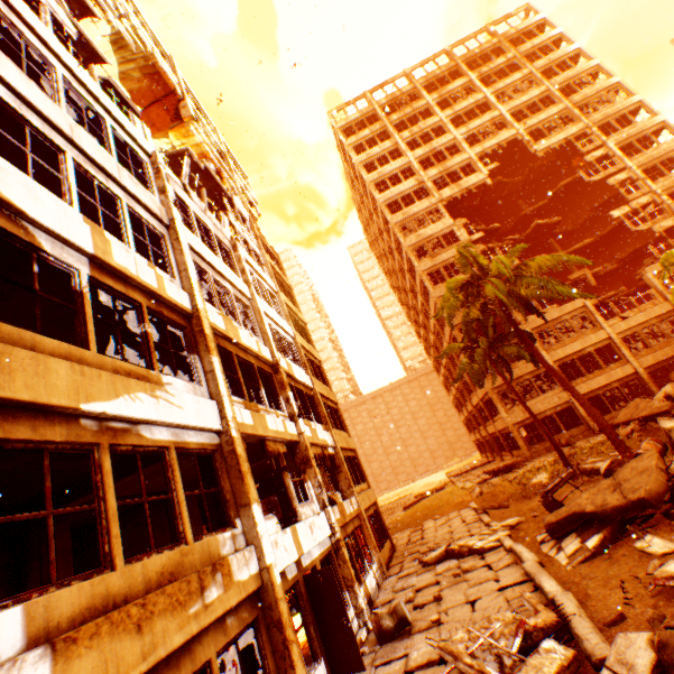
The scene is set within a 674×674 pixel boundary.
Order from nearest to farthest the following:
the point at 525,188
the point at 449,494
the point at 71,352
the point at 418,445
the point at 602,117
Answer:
the point at 71,352
the point at 449,494
the point at 602,117
the point at 525,188
the point at 418,445

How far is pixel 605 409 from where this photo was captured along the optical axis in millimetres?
32945

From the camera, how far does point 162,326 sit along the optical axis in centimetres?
900

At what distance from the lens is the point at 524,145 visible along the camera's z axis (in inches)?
1490

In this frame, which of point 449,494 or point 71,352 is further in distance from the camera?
point 449,494

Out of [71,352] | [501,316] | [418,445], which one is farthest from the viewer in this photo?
[418,445]

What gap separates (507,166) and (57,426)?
46343 mm

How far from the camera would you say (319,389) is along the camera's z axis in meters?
19.1

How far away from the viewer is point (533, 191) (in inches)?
1595

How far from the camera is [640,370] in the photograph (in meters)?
26.5

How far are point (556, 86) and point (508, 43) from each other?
27.7 ft

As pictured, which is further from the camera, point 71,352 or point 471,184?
point 471,184

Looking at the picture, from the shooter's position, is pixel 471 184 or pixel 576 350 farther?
pixel 471 184

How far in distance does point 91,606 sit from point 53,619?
1.37ft

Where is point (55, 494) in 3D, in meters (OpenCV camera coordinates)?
(-6.44, 3.59, 8.11)

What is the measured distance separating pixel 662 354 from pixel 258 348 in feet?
98.6

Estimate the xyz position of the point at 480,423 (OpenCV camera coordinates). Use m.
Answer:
(14.80, 8.95, 37.23)

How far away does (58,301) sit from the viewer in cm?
529

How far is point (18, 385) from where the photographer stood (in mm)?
3932

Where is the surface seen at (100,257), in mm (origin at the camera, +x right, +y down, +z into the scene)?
(-4227, -1417, 6360)

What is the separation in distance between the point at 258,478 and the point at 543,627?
14890mm

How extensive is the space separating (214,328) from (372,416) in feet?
223

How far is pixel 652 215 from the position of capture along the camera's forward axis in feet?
116
